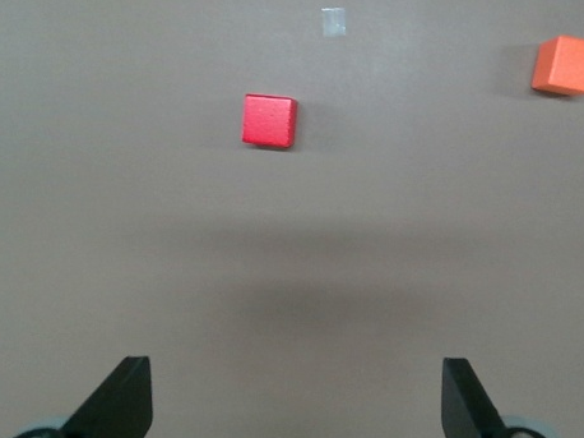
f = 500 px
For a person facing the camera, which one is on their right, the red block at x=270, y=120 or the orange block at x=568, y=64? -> the red block
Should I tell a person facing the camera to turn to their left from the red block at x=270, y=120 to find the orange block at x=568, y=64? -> yes
